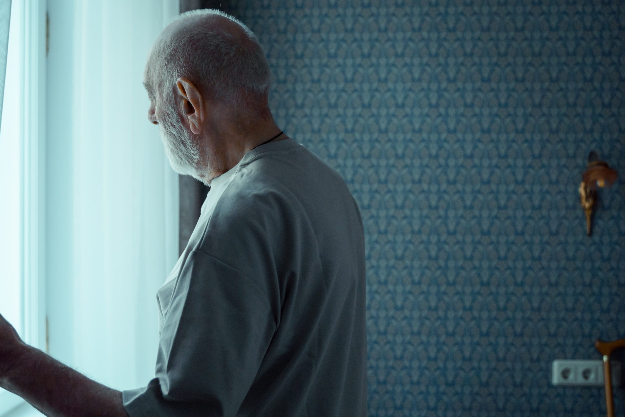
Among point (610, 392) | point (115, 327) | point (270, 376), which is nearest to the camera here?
point (270, 376)

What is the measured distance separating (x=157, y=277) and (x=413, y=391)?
3.98ft

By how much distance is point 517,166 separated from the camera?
224cm

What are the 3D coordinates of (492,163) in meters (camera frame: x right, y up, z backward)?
(0.73, 0.18, -2.24)

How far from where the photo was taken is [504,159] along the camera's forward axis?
224 cm

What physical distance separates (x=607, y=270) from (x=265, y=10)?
1.76 meters

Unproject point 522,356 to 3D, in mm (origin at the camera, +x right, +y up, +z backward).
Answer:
(858, -605, -2255)

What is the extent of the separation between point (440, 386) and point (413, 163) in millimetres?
927

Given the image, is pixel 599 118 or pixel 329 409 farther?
pixel 599 118

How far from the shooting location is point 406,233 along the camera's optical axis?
2257mm

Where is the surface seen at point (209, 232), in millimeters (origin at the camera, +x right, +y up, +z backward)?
(-141, -33, -736)

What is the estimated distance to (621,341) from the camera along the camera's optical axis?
2211 millimetres

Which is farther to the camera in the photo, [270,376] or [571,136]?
[571,136]

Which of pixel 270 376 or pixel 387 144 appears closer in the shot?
pixel 270 376

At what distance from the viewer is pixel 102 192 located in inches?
56.6

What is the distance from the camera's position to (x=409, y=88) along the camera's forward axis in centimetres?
224

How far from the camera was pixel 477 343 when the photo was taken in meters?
2.25

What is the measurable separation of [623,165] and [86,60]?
2.04m

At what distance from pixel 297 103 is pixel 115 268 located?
110 centimetres

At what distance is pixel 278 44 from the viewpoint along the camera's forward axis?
7.37 feet

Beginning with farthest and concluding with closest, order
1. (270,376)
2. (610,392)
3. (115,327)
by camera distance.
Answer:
1. (610,392)
2. (115,327)
3. (270,376)

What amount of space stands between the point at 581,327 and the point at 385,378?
820mm

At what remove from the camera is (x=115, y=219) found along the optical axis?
147cm
